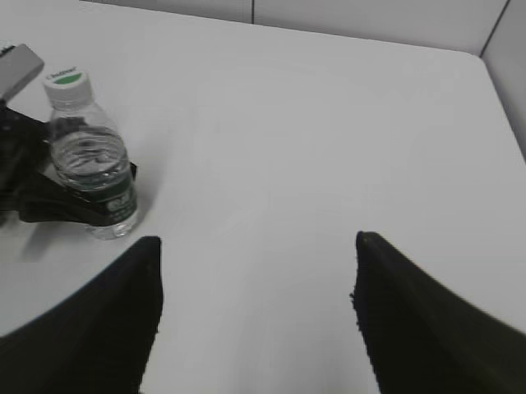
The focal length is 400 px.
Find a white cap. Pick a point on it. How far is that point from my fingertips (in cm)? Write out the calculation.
Where the fingertips would meet: at (261, 265), depth ≈ 12.1 cm
White cap: at (68, 86), depth ≈ 31.3 cm
Ahead = object depth − fingertip depth = 31.3 − 12.1 = 19.2 cm
Right of the fingertips ≈ -15.0 cm
Down from the fingertips ≈ -9.9 cm
Straight-line distance = √(ahead² + right² + down²) = √(19.2² + (-15.0)² + (-9.9)²) = 26.3 cm
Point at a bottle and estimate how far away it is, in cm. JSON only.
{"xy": [88, 149], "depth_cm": 35.1}
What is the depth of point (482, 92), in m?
0.617
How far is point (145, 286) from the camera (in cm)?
10.2
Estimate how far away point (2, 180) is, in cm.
34.9
